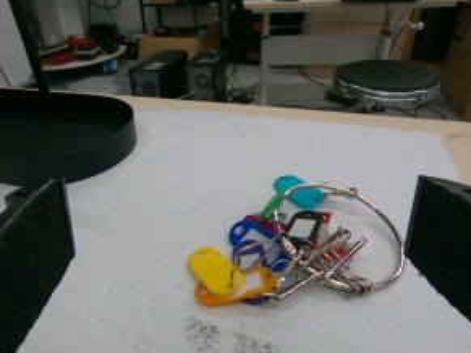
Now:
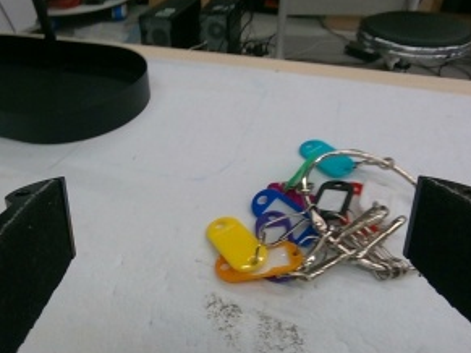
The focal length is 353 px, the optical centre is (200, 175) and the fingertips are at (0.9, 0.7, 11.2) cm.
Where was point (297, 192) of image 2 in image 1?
[270, 221]
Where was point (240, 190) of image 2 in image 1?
[218, 222]
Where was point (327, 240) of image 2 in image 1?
[297, 263]
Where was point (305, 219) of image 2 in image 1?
[276, 245]
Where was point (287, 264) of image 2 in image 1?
[260, 286]
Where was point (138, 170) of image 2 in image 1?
[124, 208]
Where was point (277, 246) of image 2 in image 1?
[252, 271]
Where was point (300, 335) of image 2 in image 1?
[273, 352]
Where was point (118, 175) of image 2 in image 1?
[106, 213]
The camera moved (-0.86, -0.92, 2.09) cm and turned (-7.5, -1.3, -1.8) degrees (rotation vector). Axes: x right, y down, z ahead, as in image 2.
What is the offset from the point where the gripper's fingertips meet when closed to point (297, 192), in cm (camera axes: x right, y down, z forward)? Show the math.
Match in image 1: (270, 221)
Lens distortion: small
Corrected for the turn = (270, 221) rotated by (7.5, 1.3, 1.8) degrees = (277, 177)
Shift in x = 277 - 297 = -20 px
Pixels from centre = 277 - 200 = 77 px
Depth = (focal length * move right - pixels from centre * move ahead) / shift = (353 * (-0.86) - 77 * 2.09) / (-20) = (-303.58 - 160.93) / (-20) = -464.51 / (-20) = 23.2 cm
Right of the camera = (x - centre x) * depth / focal length = (297 - 200) * 23.2 / 353 = 6.4 cm
Down from the camera = (y - centre y) * depth / focal length = (192 - 175) * 23.2 / 353 = 1.1 cm
Offset = (right, down, depth) - fingertips = (6.4, 1.1, 23.2) - (0.9, 0.7, 11.2) = (5.5, 0.4, 12.0) cm
Would closing now pinch that exact spot? no
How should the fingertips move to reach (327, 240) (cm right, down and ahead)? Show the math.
Match in image 1: (297, 263)
Lens distortion: small
Corrected for the turn = (297, 263) rotated by (7.5, 1.3, 1.8) degrees = (301, 219)
Shift in x = 301 - 327 = -26 px
Pixels from centre = 301 - 200 = 101 px
Depth = (focal length * move right - pixels from centre * move ahead) / shift = (353 * (-0.86) - 101 * 2.09) / (-26) = (-303.58 - 211.09) / (-26) = -514.67 / (-26) = 19.8 cm
Right of the camera = (x - centre x) * depth / focal length = (327 - 200) * 19.8 / 353 = 7.1 cm
Down from the camera = (y - centre y) * depth / focal length = (240 - 175) * 19.8 / 353 = 3.6 cm
Offset = (right, down, depth) - fingertips = (7.1, 3.6, 19.8) - (0.9, 0.7, 11.2) = (6.2, 2.9, 8.6) cm
Would closing now pinch that exact spot? no
